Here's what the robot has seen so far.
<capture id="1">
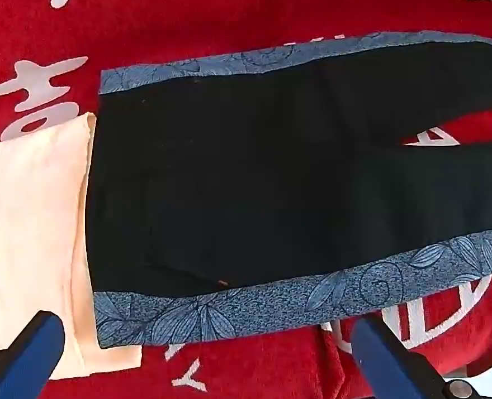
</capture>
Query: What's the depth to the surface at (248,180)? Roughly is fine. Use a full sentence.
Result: The surface at (248,180) sits 35 centimeters from the camera.
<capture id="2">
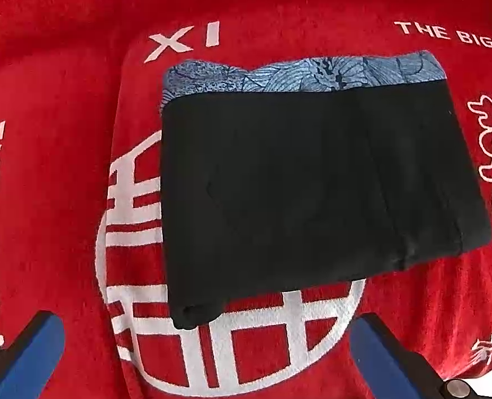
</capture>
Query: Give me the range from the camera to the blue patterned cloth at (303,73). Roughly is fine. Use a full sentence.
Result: The camera sees the blue patterned cloth at (303,73) at a depth of 29 centimeters.
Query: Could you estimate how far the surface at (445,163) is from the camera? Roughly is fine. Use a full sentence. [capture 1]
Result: The surface at (445,163) appears at a camera distance of 35 centimeters.
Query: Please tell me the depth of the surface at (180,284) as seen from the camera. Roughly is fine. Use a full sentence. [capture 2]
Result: The range from the camera to the surface at (180,284) is 24 centimeters.
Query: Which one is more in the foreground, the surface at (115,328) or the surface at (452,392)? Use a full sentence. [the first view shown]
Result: Out of the surface at (115,328) and the surface at (452,392), closest to the camera is the surface at (452,392).
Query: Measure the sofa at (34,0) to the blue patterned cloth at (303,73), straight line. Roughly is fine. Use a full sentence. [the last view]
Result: The distance separating the sofa at (34,0) and the blue patterned cloth at (303,73) is roughly 35 centimeters.
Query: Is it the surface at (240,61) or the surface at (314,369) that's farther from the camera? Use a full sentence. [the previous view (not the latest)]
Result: As for the surface at (240,61) and the surface at (314,369), the farther away is the surface at (240,61).
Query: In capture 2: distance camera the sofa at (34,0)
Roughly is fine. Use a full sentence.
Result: From where the picture was taken, the sofa at (34,0) is about 33 centimeters away.
